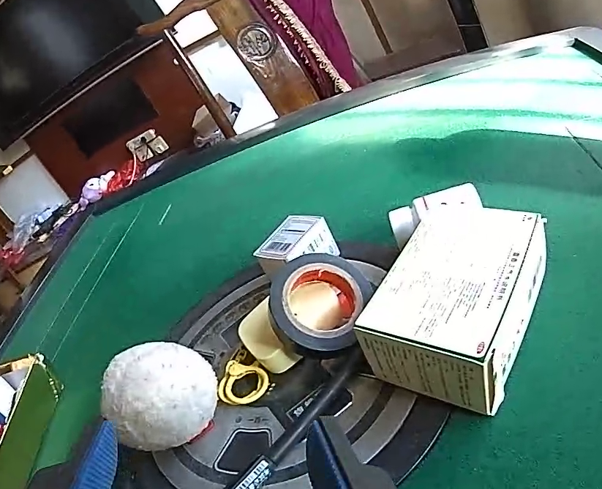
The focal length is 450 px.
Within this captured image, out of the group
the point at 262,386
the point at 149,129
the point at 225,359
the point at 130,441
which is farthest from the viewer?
the point at 149,129

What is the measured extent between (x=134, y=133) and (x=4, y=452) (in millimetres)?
2203

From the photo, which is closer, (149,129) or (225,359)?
(225,359)

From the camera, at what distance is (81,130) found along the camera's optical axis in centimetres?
219.2

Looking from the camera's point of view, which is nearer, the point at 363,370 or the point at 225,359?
the point at 363,370

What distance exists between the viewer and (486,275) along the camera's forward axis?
0.20m

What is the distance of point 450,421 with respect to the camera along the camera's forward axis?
0.654 ft

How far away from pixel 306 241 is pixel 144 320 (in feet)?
0.58

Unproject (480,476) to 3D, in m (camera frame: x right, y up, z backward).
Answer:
(0.085, -0.097, -0.170)

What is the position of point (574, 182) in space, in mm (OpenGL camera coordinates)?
(207, 53, -292)

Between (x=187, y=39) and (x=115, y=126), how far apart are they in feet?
2.00

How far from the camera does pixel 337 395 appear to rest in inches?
9.18

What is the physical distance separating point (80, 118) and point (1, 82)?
494mm

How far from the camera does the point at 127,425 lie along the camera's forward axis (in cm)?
21.4

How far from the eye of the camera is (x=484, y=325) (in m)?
0.18

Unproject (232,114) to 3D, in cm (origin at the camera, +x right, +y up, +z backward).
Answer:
(-29.7, 60.8, -202.6)

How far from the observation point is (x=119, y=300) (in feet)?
1.43

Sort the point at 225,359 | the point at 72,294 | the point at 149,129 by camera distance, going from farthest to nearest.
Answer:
the point at 149,129
the point at 72,294
the point at 225,359

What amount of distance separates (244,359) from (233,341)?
2.5cm

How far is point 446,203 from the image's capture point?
27.7 cm

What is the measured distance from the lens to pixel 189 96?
6.983 ft

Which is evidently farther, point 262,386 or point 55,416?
point 55,416

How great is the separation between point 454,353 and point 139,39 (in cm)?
209.5
